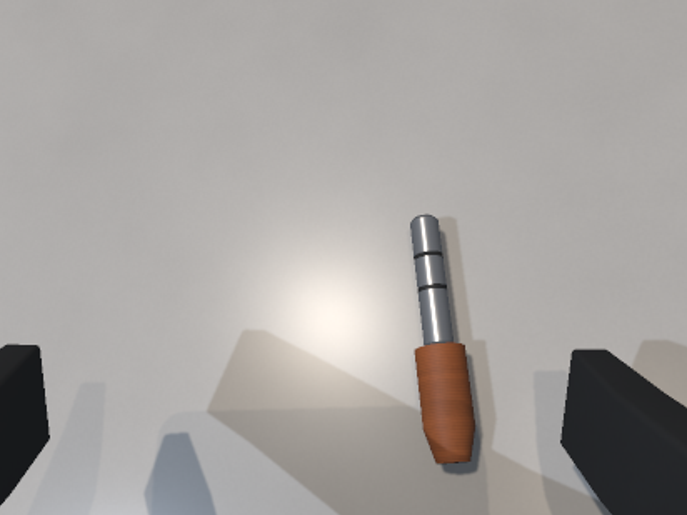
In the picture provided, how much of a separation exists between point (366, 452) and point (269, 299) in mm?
42

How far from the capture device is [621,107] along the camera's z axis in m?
0.166

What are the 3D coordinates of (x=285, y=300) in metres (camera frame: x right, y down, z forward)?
(-0.014, 0.010, 0.167)

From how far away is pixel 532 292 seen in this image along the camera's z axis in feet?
0.515

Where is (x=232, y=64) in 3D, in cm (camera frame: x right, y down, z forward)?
(-3.0, -5.2, 19.0)

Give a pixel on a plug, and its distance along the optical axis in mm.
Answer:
(441,354), 146 mm

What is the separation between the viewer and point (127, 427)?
164 mm

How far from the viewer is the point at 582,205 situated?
6.33 inches

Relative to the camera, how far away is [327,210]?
17.2 centimetres

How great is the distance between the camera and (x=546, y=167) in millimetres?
165

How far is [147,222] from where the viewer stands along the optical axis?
0.592 ft

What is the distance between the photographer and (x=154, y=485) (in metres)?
0.159
